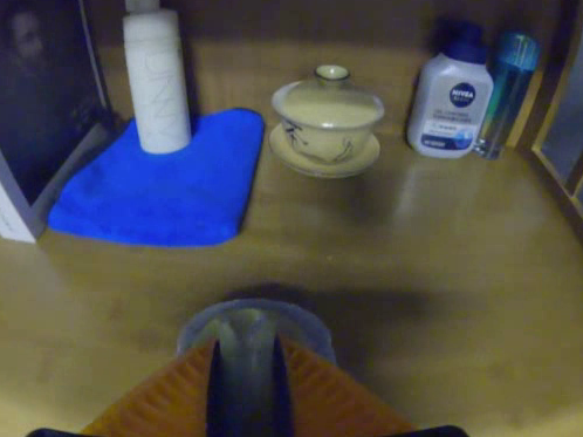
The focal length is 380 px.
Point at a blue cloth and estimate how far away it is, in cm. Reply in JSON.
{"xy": [145, 198], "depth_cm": 24.1}
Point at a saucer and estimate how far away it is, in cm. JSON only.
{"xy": [322, 169], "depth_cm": 27.2}
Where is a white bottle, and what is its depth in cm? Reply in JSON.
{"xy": [453, 93], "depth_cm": 25.8}
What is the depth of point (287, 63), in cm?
29.6
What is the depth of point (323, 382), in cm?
10.2
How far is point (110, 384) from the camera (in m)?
0.16
